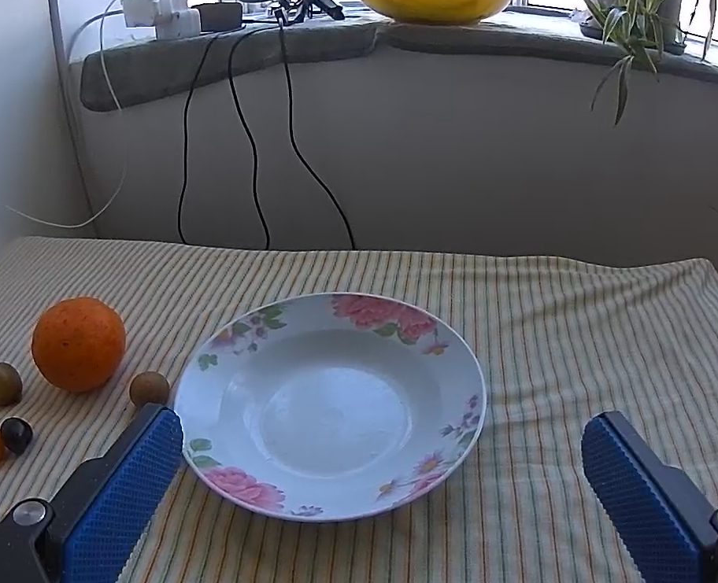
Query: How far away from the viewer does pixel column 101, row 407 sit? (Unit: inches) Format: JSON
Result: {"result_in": 11.6}
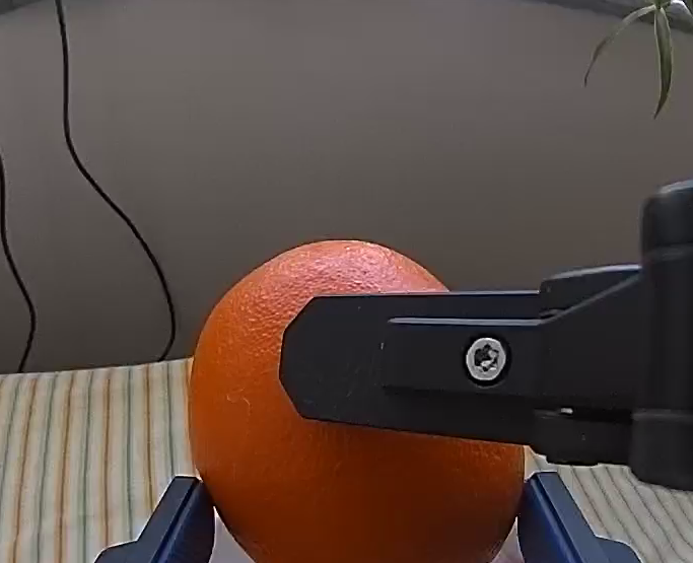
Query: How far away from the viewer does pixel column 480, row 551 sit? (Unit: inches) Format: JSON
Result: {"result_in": 3.8}
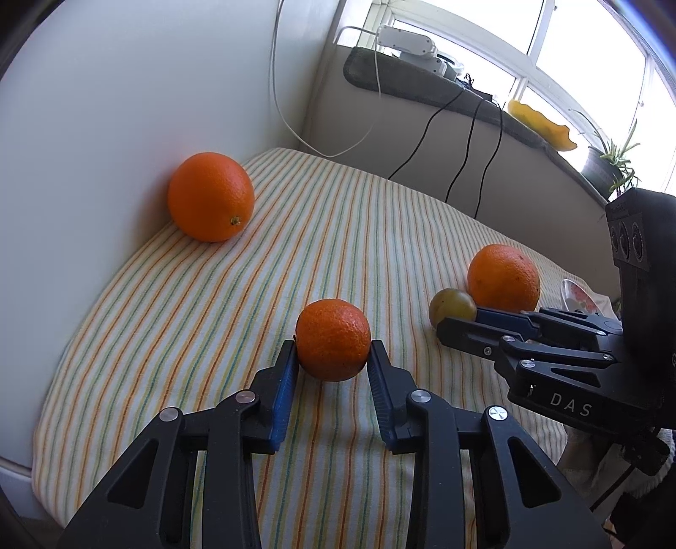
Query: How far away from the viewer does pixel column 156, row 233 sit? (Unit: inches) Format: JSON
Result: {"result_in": 6.5}
